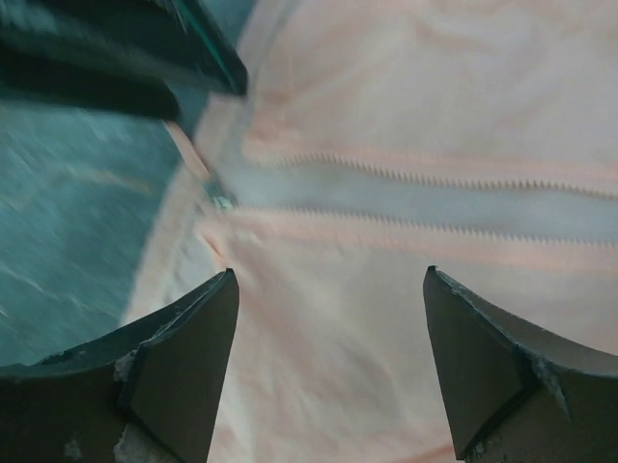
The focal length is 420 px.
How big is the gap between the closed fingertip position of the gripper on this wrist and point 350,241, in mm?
90

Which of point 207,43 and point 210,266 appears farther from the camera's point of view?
point 210,266

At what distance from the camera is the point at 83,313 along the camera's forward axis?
0.27 m

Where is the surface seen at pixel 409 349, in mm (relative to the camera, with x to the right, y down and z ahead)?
(52, 61, 212)

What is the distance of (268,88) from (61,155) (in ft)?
0.52

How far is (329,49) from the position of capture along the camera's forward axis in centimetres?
25.9

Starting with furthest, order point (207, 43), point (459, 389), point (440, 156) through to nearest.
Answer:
point (440, 156)
point (207, 43)
point (459, 389)

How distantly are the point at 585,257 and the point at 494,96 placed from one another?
101 mm

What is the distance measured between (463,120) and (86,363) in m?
0.22

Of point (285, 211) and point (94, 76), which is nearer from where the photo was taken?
point (94, 76)

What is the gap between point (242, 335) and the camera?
8.97 inches

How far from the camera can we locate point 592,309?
0.19 m

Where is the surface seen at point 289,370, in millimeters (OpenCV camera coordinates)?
(-10, 72, 216)

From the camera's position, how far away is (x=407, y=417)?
0.20m

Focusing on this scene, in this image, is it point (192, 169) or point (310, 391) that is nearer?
point (310, 391)

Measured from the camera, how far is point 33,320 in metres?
0.28

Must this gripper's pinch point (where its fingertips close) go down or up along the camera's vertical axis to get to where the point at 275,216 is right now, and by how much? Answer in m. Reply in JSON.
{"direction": "up", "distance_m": 0.026}

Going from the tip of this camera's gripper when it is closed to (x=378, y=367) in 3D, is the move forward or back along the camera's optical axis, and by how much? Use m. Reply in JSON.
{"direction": "forward", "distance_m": 0.065}

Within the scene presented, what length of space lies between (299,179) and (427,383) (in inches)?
5.29

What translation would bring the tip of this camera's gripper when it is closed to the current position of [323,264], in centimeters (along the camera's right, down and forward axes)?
(0.0, 0.2, 8.8)

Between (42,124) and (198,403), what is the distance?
0.977ft

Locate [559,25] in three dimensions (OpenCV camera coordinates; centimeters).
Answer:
(14.3, -11.8, 22.8)

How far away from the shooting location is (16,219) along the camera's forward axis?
12.03 inches

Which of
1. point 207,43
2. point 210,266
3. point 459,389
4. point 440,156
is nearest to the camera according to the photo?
point 459,389

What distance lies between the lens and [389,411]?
0.672 ft

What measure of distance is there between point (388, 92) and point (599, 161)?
12.2cm

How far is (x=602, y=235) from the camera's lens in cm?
20.3
